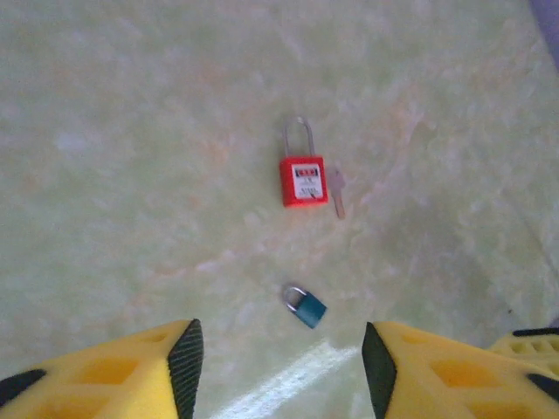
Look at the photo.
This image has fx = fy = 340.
Is the small teal padlock at pixel (305, 305) wider than a width of 5.9 cm?
no
To get to the red padlock at pixel (303, 179), does the small teal padlock at pixel (305, 305) need to travel up or down in the frame?
up
Quick one: in the image, is the loose silver key down or up from the small teal padlock at pixel (305, 305)?
up
